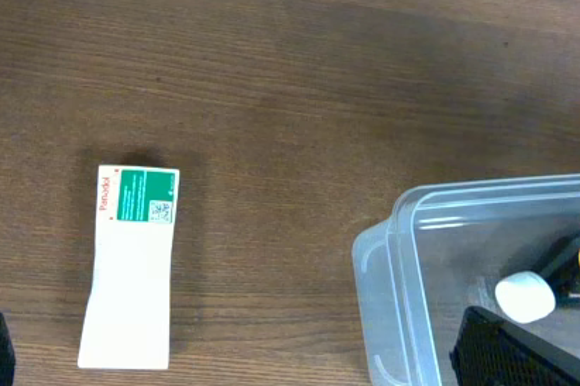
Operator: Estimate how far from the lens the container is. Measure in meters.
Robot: It's roughly 0.337 m from the lens.
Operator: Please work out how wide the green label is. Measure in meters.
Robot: I'd say 0.034 m.
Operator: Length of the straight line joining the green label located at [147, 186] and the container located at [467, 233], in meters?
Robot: That's roughly 0.234 m.
